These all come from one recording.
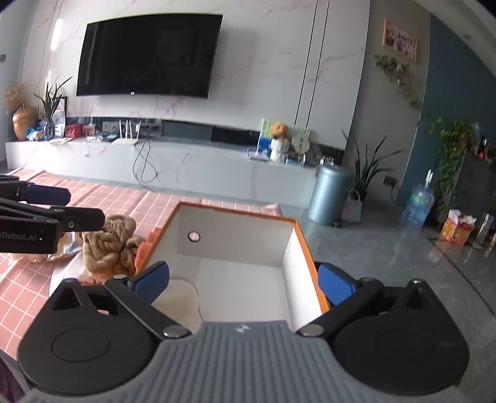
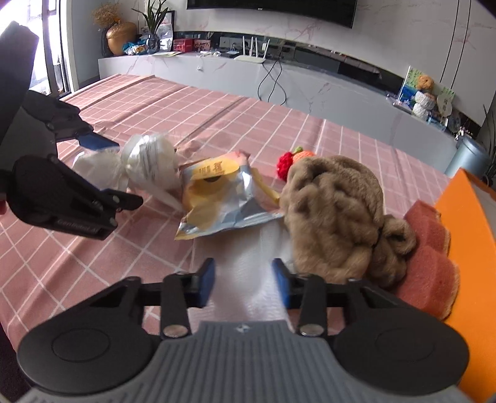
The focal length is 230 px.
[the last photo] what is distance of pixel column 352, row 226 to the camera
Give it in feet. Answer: In camera coordinates, pixel column 352, row 226 has a depth of 0.5 ft.
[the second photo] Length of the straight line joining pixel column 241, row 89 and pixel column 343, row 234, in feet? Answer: The Euclidean distance from pixel column 241, row 89 to pixel column 343, row 234 measures 5.0 ft.
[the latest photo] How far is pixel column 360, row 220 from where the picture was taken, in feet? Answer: The z-distance from the camera to pixel column 360, row 220 is 0.5 ft.
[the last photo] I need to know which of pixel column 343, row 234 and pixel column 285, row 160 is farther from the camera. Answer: For pixel column 343, row 234 versus pixel column 285, row 160, the deeper object is pixel column 285, row 160.
